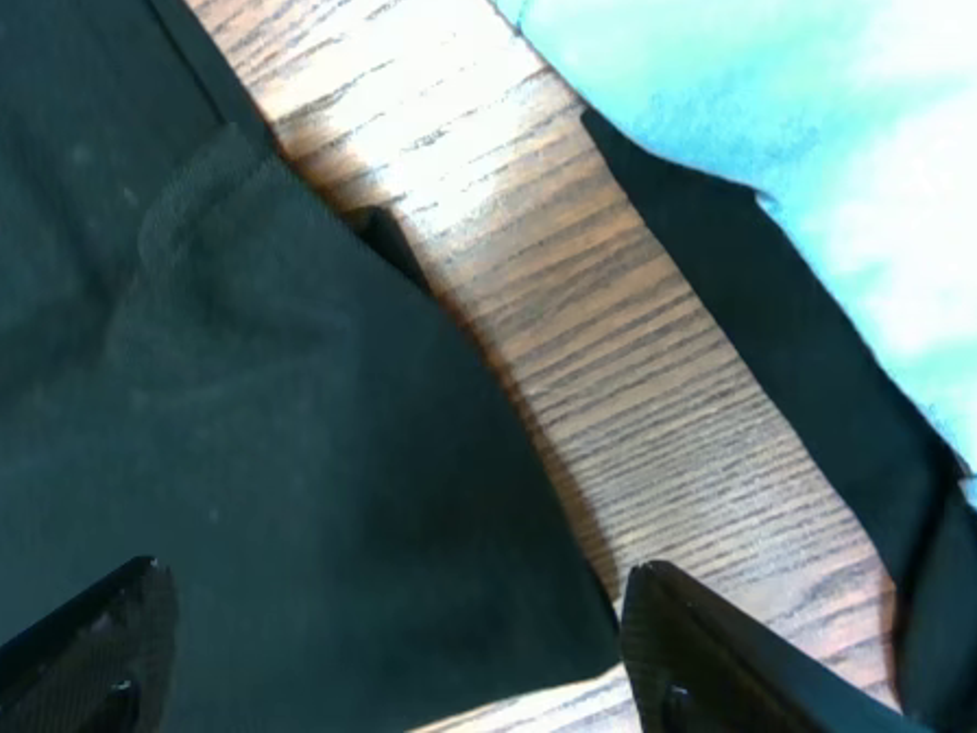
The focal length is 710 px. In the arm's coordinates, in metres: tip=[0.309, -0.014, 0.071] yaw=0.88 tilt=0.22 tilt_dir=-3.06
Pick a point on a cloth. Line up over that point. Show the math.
Cloth: at (77, 363)
Going straight down, the gripper lands at: (448, 395)
Gap right in the picture ≈ -0.098 m
Gap up in the picture ≈ 0.002 m
Picture right, in the arm's axes = (cos(yaw), sin(yaw)) = (cos(0.88), sin(0.88)) = (0.637, 0.771)
Picture up, in the arm's axes = (-sin(yaw), cos(yaw)) = (-0.771, 0.637)
Move = gap right · picture right + gap up · picture up = -0.098 · (0.637, 0.771) + 0.002 · (-0.771, 0.637) = (-0.064, -0.074) m
New position = tip + move = (0.309, -0.014) + (-0.064, -0.074) = (0.245, -0.088) m
Distance to move = √((-0.064)² + (-0.074)²) = 0.098 m
Lined up before moving (within 0.02 m)? 0.098 ≥ 0.02, so no
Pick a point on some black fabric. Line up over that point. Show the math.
Black fabric: at (967, 677)
Going straight down, the gripper lands at: (448, 395)
Gap right in the picture ≈ 0.118 m
Gap up in the picture ≈ -0.057 m
Picture right, in the arm's axes = (cos(yaw), sin(yaw)) = (cos(0.88), sin(0.88)) = (0.637, 0.771)
Picture up, in the arm's axes = (-sin(yaw), cos(yaw)) = (-0.771, 0.637)
Move = gap right · picture right + gap up · picture up = 0.118 · (0.637, 0.771) + (-0.057) · (-0.771, 0.637) = (0.119, 0.055) m
New position = tip + move = (0.309, -0.014) + (0.119, 0.055) = (0.428, 0.041) m
Distance to move = √(0.119² + 0.055²) = 0.131 m
Lined up before moving (within 0.02 m)? 0.131 ≥ 0.02, so no
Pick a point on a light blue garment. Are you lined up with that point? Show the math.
Light blue garment: at (866, 79)
Going straight down, the gripper lands at: (448, 395)
Gap right in the picture ≈ 0.076 m
Gap up in the picture ≈ 0.069 m
Picture right, in the arm's axes = (cos(yaw), sin(yaw)) = (cos(0.88), sin(0.88)) = (0.637, 0.771)
Picture up, in the arm's axes = (-sin(yaw), cos(yaw)) = (-0.771, 0.637)
Move = gap right · picture right + gap up · picture up = 0.076 · (0.637, 0.771) + 0.069 · (-0.771, 0.637) = (-0.005, 0.103) m
New position = tip + move = (0.309, -0.014) + (-0.005, 0.103) = (0.304, 0.089) m
Distance to move = √((-0.005)² + 0.103²) = 0.103 m
Lined up (within 0.02 m)? 0.103 ≥ 0.02, so no
